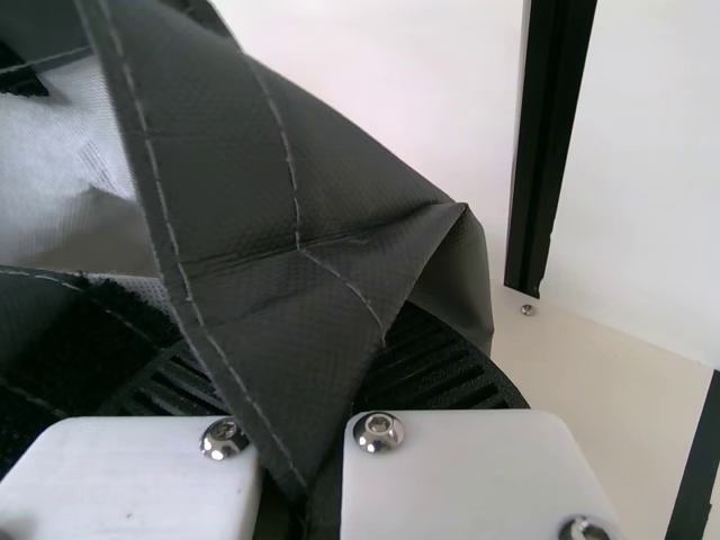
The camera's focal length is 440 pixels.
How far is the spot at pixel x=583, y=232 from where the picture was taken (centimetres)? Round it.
I'd estimate 37 centimetres.

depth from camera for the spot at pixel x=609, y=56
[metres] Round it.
Approximately 0.27 metres.

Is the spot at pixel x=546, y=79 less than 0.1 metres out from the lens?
no

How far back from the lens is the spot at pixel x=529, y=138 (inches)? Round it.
Estimated at 13 inches.

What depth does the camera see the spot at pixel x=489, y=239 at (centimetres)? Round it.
I'd estimate 45 centimetres.

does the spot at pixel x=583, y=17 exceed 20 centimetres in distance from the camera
yes

